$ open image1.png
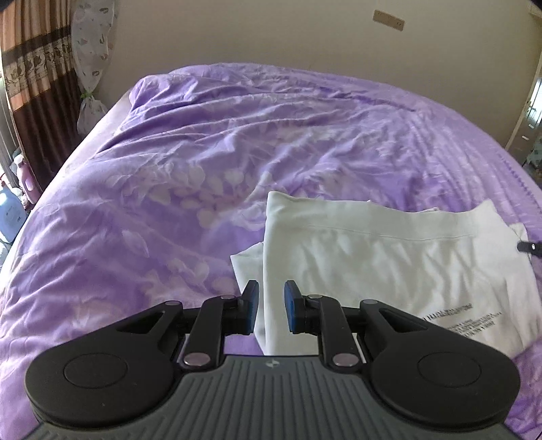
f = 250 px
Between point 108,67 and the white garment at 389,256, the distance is 1966 mm.
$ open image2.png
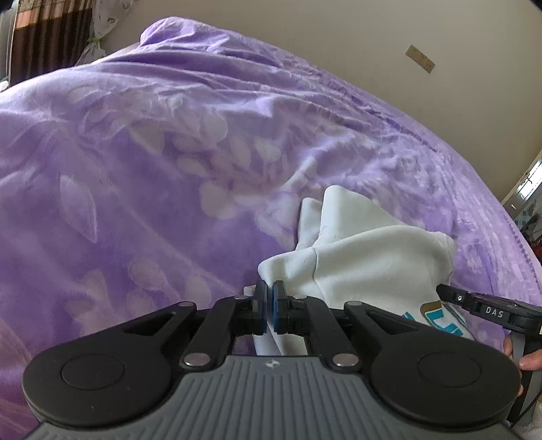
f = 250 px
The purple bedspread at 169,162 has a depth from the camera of 178 mm.
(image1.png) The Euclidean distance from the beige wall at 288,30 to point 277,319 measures 1705 mm.
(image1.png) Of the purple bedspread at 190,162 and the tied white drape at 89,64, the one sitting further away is the tied white drape.
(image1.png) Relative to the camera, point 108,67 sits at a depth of 1221 mm.
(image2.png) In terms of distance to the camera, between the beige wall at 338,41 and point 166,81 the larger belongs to the beige wall at 338,41.
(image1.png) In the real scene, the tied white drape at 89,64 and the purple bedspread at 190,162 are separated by 1551 mm, point to point.
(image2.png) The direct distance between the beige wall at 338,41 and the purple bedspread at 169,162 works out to 1613 mm.
